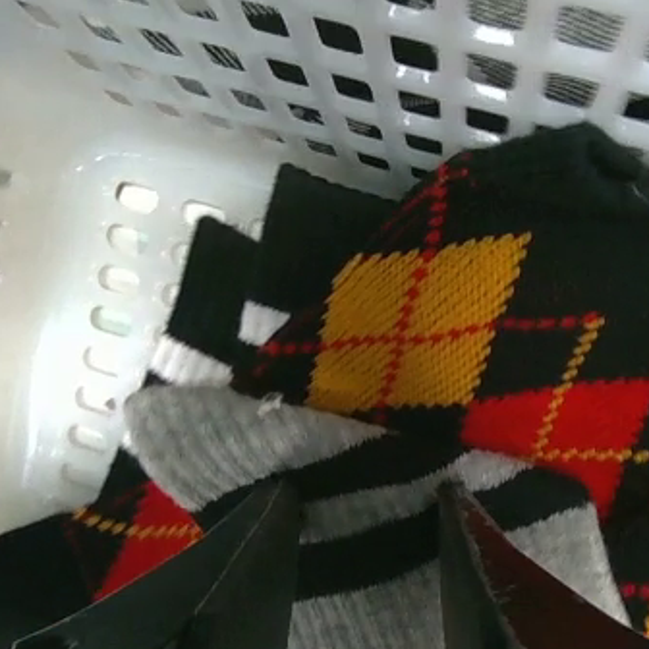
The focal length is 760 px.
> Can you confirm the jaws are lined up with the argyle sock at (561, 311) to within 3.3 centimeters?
No.
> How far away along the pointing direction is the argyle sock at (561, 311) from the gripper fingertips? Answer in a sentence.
Projected onto the approach axis, the distance from the fingertips to the argyle sock at (561, 311) comes to 0.4 inches.
